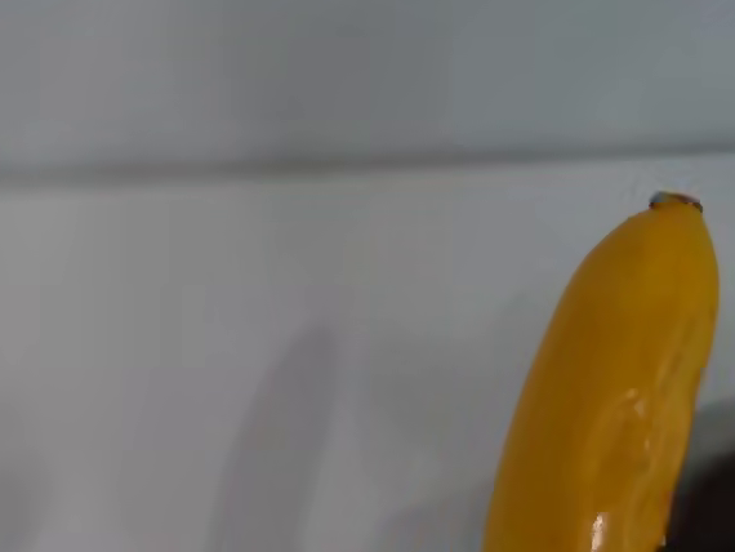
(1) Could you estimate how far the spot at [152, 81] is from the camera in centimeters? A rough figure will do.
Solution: roughly 35 centimeters
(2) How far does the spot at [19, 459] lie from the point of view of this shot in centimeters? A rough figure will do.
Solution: roughly 29 centimeters
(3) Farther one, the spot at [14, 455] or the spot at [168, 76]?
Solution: the spot at [168, 76]
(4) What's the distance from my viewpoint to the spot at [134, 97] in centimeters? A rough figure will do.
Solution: roughly 36 centimeters
